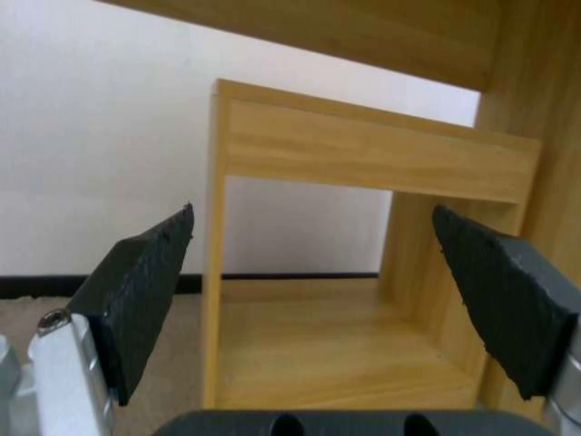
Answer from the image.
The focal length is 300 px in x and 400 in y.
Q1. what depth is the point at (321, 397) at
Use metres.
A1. About 0.476m.

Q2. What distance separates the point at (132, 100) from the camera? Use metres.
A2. About 0.707m.

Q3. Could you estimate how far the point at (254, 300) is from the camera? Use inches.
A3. About 26.0in.

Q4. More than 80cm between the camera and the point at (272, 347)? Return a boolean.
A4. False

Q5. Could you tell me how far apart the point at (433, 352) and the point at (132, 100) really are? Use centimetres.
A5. About 80.7cm.

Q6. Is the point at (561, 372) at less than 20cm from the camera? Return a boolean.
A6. True

